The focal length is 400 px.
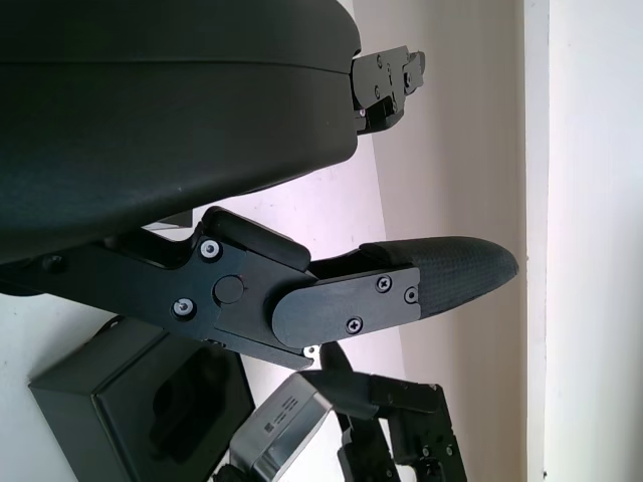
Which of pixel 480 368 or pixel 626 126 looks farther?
pixel 480 368

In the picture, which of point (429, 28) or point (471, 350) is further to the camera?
point (471, 350)

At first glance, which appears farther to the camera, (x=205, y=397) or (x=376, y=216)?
(x=376, y=216)

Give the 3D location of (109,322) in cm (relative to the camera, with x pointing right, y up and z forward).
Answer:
(-9.5, -3.8, 17.5)

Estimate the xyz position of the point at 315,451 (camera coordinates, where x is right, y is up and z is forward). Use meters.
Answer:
(-0.004, -0.180, 0.330)

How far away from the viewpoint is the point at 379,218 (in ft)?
1.501

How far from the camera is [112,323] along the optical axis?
0.581 ft

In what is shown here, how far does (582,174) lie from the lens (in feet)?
1.240

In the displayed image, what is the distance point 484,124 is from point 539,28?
0.289 feet

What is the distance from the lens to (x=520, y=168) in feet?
1.220

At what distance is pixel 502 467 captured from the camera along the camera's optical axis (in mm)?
540

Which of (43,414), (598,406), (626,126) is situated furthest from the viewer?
(598,406)

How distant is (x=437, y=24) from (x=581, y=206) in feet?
0.744

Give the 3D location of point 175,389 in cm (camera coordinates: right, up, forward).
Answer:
(-6.1, -6.4, 16.5)

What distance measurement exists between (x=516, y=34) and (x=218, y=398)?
1.189ft

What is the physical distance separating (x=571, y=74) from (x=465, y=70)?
0.296 ft

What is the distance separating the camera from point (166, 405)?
0.529ft

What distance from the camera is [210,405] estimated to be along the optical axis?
0.183 meters

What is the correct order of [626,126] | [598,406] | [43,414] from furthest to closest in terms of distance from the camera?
[598,406] → [626,126] → [43,414]

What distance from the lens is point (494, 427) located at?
518 mm

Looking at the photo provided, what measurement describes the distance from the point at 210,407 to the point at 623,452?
550mm

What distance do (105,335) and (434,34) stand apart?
1.205 feet

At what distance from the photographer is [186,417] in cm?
17.2
